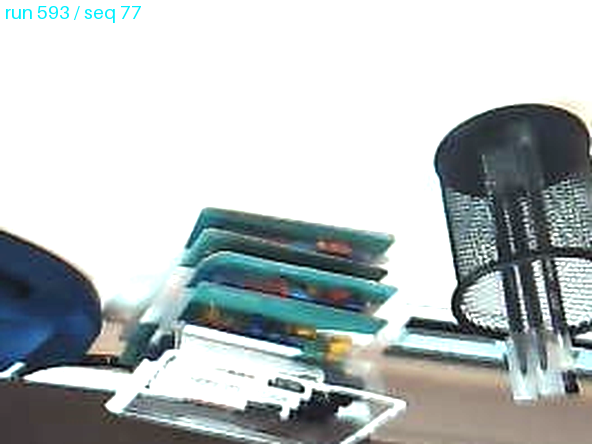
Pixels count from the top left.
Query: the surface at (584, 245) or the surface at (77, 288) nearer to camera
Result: The surface at (584, 245)
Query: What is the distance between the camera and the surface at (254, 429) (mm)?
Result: ~719mm
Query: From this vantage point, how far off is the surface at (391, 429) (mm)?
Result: ~817mm
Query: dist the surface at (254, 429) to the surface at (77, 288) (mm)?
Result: ~157mm
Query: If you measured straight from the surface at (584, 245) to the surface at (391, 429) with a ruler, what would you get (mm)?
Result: ~323mm
